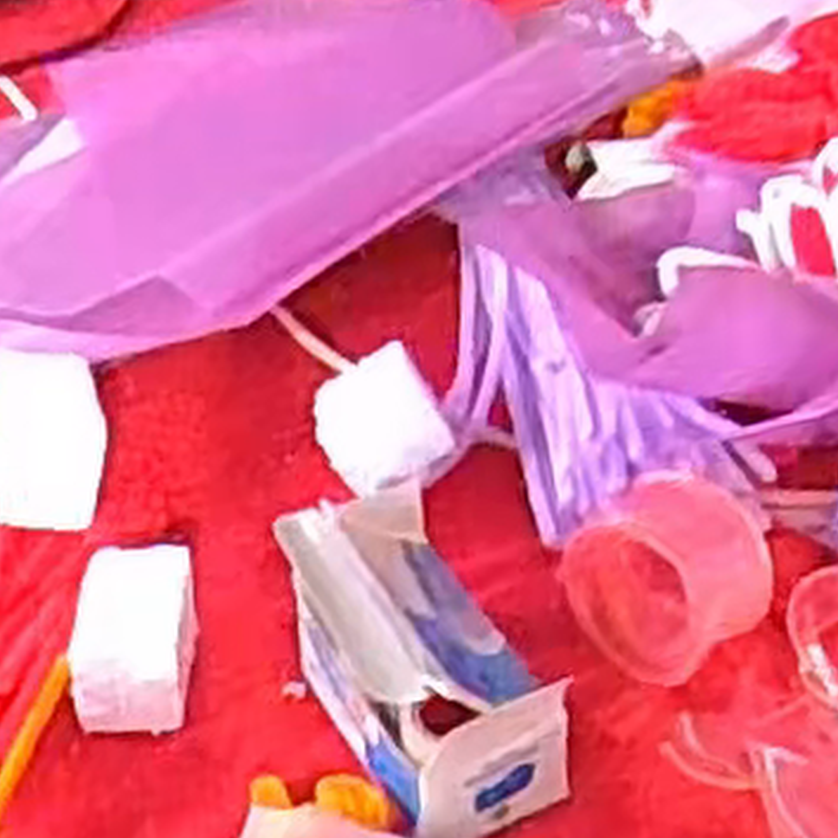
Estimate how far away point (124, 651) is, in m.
0.643
